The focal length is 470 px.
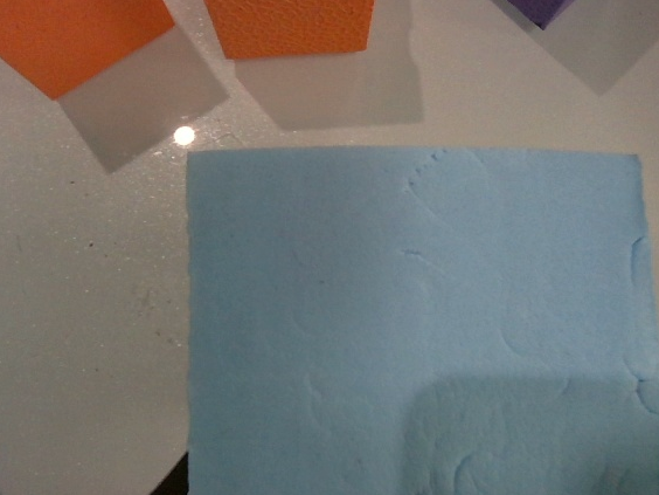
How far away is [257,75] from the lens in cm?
20.4

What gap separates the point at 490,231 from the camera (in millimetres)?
66

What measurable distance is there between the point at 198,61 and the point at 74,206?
0.081m

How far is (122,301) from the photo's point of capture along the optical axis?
0.613 ft

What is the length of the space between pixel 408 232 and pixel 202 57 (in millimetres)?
174

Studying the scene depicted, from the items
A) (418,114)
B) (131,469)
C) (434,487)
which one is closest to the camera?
(434,487)

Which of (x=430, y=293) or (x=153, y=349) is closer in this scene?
(x=430, y=293)

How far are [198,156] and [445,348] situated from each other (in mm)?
44

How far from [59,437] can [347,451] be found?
16.5 cm

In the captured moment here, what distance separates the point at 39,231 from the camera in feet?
0.627

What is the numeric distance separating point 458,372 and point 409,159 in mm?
31

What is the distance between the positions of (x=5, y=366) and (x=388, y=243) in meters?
0.185

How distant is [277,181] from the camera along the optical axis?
6.7 cm

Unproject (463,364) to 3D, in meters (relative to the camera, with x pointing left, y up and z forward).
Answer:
(-0.018, -0.016, 0.063)

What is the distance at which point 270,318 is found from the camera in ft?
0.209

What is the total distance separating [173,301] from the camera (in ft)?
0.615

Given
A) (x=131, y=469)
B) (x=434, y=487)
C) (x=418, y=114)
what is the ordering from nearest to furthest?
(x=434, y=487) → (x=131, y=469) → (x=418, y=114)

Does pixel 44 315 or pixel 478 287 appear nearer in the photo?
pixel 478 287

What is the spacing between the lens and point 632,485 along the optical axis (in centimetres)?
6.0

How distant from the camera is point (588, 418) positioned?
0.062 metres

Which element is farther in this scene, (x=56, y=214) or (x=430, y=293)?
(x=56, y=214)

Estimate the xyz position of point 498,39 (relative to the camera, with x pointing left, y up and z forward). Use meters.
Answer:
(-0.076, 0.093, 0.210)

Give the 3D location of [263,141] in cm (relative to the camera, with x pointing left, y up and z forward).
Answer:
(2.8, 4.5, 19.9)
